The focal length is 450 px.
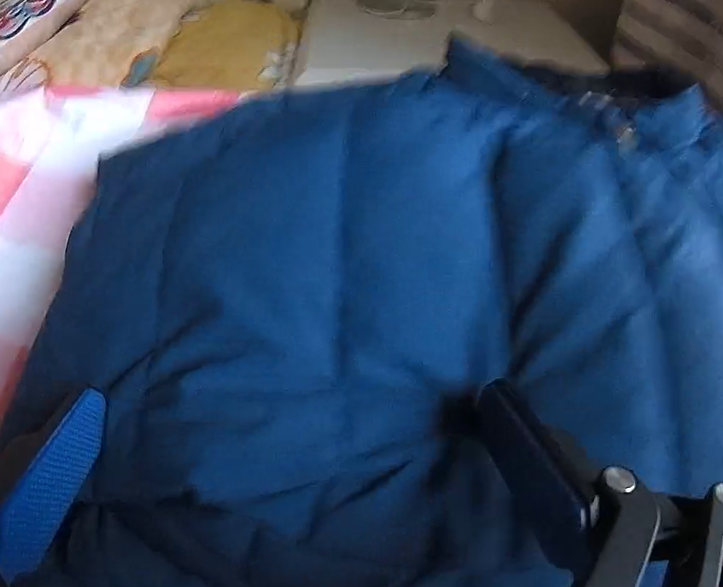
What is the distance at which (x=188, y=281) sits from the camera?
0.406 feet

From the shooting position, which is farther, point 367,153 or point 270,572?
point 367,153

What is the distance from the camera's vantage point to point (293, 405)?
10.6cm

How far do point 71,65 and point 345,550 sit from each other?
67.8 cm

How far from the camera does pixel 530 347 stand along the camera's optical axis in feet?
0.389

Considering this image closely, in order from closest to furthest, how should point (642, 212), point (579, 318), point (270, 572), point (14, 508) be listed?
point (14, 508)
point (270, 572)
point (579, 318)
point (642, 212)

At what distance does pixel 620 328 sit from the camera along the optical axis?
0.117m

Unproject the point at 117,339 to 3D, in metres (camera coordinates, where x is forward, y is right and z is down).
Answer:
(0.118, -0.070, 0.014)

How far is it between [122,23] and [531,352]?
0.756m

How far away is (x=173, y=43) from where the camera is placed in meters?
0.632

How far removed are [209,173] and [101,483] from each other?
0.110m

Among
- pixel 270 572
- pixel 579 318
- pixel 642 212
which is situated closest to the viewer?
pixel 270 572

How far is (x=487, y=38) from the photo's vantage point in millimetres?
636

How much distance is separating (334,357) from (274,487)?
0.036 m

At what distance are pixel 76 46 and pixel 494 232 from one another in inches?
26.56

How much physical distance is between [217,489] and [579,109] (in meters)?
0.260

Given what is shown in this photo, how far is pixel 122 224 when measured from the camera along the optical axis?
14.6 centimetres

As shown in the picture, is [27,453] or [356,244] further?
[356,244]

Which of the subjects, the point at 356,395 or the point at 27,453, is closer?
the point at 27,453

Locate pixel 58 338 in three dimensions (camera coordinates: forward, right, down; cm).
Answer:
(12.2, -9.7, 1.6)

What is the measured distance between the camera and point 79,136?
23.3 cm

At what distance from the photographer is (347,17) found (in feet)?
2.220

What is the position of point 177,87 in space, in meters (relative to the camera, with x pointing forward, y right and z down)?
(0.570, -0.263, -0.303)
